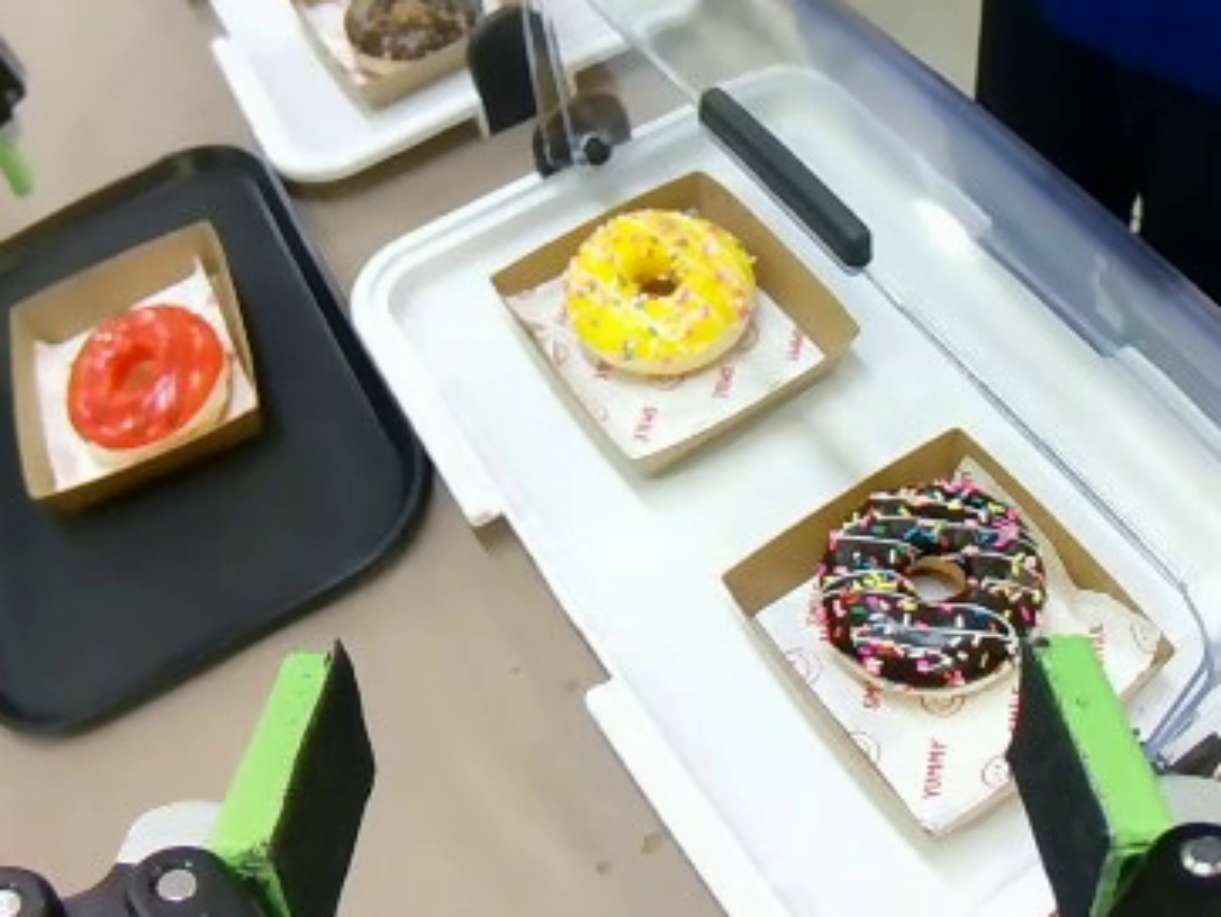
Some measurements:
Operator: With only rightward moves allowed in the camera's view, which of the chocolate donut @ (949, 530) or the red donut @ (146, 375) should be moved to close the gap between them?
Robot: The red donut.
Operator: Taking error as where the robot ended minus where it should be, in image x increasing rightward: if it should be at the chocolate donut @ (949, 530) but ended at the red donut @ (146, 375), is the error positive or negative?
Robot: Negative.
